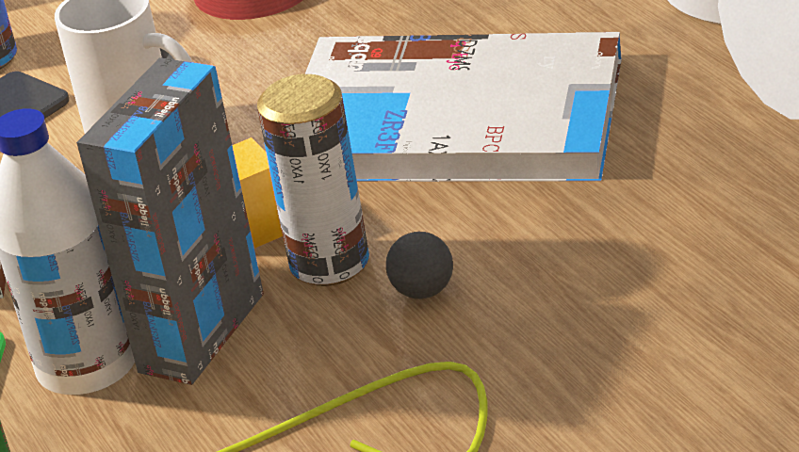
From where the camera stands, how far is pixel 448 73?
1455mm

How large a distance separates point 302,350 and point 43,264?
0.17 m

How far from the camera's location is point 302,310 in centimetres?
129.4

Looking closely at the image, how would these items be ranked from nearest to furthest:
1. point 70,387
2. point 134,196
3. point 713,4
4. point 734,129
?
1. point 134,196
2. point 70,387
3. point 734,129
4. point 713,4

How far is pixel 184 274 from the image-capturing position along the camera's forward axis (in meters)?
1.22

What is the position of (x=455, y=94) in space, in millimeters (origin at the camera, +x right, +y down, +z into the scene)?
(40, -93, 1432)

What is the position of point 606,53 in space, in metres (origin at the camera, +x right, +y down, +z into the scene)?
(0.148, -0.124, 1.450)

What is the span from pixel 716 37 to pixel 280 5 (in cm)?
34.7

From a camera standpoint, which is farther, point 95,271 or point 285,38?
point 285,38

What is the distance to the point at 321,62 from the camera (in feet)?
4.89

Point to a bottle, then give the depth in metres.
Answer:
(57,264), 1.196 metres

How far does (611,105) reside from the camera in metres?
1.44

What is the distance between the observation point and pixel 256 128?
1.47 metres

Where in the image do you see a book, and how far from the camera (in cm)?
(476,104), 141.7 cm

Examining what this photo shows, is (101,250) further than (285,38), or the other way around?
(285,38)

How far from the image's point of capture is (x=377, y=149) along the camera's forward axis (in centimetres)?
138.8

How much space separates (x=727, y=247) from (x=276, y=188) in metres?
0.29

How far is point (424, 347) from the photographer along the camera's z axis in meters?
1.25

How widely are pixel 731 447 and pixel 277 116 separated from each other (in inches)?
13.29
